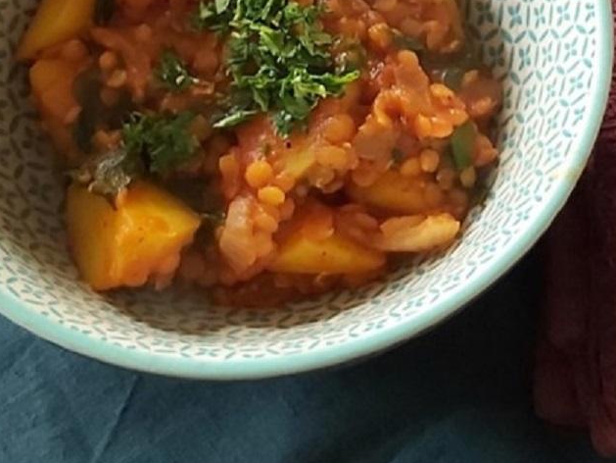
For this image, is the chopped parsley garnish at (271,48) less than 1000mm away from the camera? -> Yes
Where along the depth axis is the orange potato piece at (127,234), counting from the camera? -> 417mm.
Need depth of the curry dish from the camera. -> Depth: 431mm.
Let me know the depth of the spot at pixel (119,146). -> I'd say 433mm.
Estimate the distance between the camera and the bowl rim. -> Its depth is about 387mm.
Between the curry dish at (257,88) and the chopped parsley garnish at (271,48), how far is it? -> roughly 9mm
